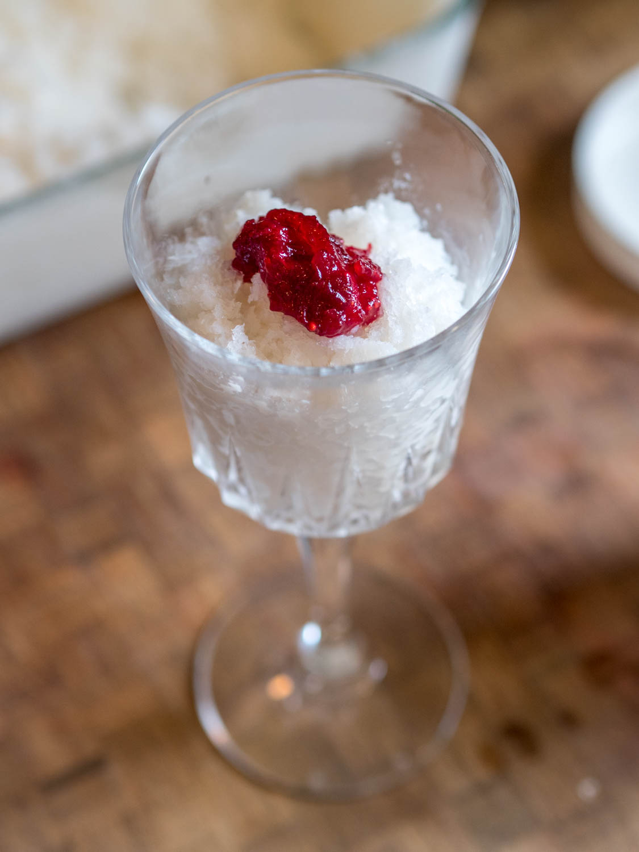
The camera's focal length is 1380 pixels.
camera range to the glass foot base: 389 millimeters
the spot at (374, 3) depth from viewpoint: 452 millimeters
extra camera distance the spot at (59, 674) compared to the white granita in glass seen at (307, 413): 118 millimeters
